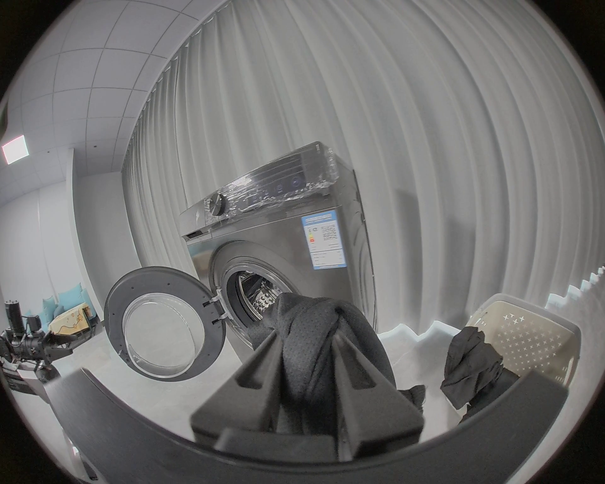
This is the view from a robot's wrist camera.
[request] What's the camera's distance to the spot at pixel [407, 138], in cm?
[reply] 48.6 centimeters.
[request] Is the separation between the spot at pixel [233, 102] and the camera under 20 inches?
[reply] No.
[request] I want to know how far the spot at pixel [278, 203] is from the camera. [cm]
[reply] 31.6 centimeters.
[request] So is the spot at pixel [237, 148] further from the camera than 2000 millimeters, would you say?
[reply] No.
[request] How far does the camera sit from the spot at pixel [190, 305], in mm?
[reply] 472 millimeters.
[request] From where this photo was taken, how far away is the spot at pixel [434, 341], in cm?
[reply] 58.4 centimeters.
